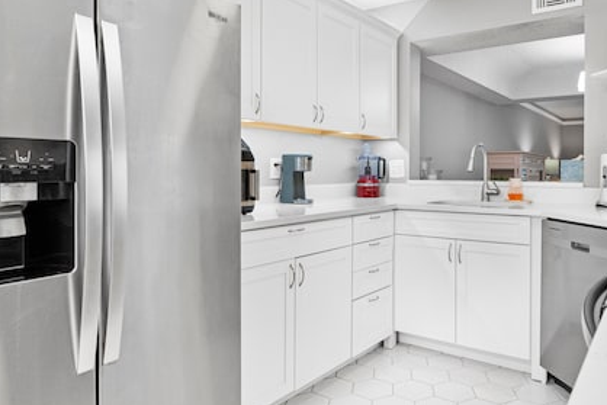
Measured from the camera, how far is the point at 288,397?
2.09 metres

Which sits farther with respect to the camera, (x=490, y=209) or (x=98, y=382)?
(x=490, y=209)

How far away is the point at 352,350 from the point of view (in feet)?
8.05

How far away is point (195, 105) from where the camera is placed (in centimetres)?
144

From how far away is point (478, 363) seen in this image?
8.35 ft

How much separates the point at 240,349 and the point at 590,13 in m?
2.65

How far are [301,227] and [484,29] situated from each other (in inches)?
77.7

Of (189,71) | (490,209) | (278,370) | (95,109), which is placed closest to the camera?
(95,109)

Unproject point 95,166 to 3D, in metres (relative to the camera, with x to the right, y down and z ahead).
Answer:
(-0.49, -0.09, 1.18)

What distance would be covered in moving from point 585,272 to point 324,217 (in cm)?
119

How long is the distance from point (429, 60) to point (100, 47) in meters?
3.31

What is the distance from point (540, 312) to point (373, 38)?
203cm

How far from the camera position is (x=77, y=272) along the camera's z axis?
1185 mm

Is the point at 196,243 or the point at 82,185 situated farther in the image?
the point at 196,243

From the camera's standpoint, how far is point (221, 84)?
1524 mm

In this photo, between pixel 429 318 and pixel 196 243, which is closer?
pixel 196 243

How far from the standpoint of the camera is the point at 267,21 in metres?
2.39

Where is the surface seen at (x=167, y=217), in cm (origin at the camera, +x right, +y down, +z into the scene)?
(-38, 4, 138)

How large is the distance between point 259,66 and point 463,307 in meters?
1.68

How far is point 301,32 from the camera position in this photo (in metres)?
2.59

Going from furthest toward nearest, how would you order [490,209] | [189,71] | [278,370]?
[490,209]
[278,370]
[189,71]

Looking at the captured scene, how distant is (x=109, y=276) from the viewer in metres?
1.23

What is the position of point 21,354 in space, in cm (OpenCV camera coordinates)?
(-61, 33, 112)
